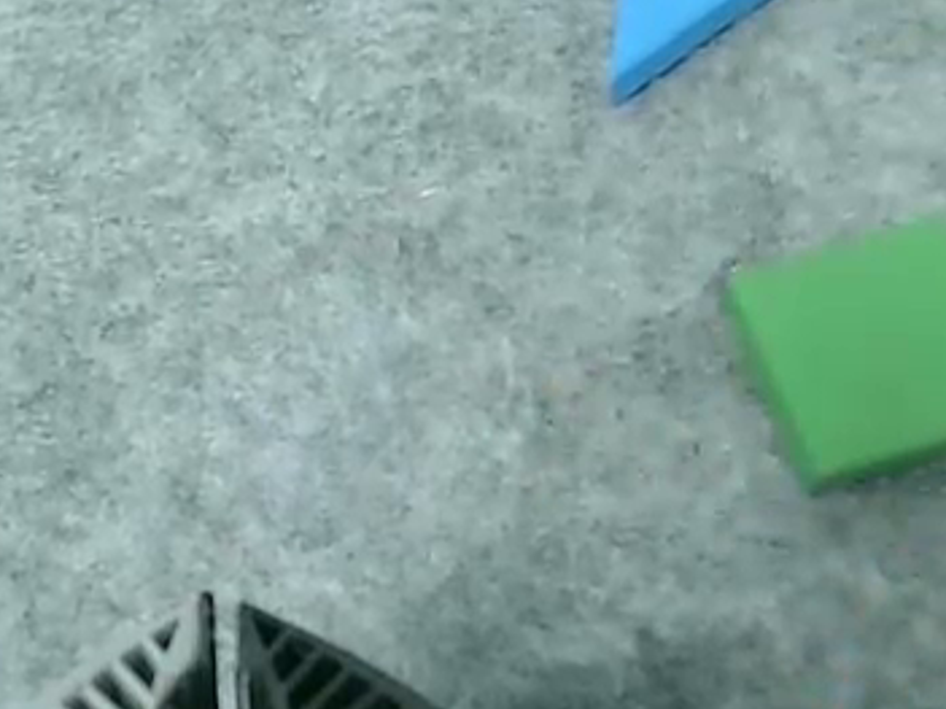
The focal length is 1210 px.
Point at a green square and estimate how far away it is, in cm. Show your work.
Location: (890, 362)
Edge pixels: (854, 242), (924, 460)
Size in the image = √((924 − 854)² + (460 − 242)²) = 229 px
Physical size ≈ 3.6 cm
Depth = focal length × physical size / size in the image = 1210 × 3.6 / 229 = 19.0 cm
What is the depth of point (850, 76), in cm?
22.4
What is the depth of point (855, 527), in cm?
18.1
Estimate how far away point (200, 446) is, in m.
0.209
